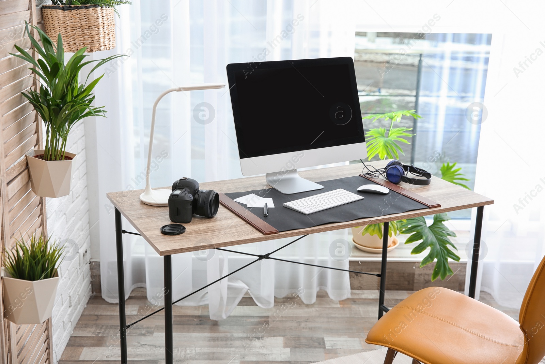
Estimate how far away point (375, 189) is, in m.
1.912
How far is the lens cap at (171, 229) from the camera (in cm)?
152.8
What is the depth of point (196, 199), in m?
1.619
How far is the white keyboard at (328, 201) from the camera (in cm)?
178.7
